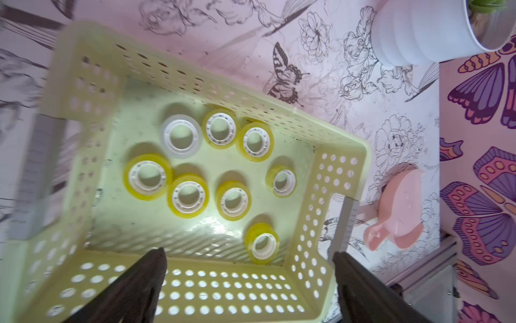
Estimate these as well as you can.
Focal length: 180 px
From the wrist camera, does the storage box at x=195, y=282 show up left or right of the gripper?
Left

Quick one: in the hand's frame, is the storage box at x=195, y=282 up or down from the tool line, and how far? Round it.
14 centimetres down

Determine how far the end effector tips are from the pink scoop at x=399, y=206. Round it.
39 centimetres

Question for the scene: gripper goes 9 centimetres ahead in its facing direction — is the storage box at x=195, y=282 still beyond it?
No

